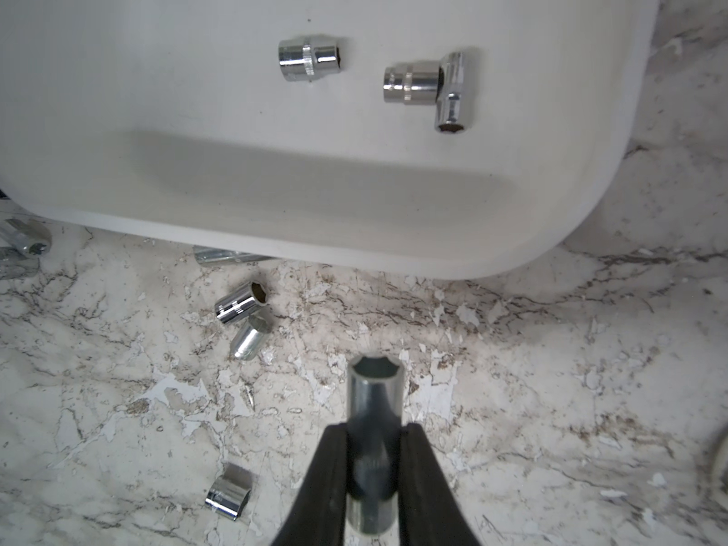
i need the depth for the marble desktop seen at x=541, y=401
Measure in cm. approx. 16.0cm
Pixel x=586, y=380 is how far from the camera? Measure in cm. approx. 15.6cm
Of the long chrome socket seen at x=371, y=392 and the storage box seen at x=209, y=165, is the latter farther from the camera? yes
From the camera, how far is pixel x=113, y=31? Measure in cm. approx. 17.0cm
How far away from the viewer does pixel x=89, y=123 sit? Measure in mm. approx. 164mm
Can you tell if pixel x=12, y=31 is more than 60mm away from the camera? yes
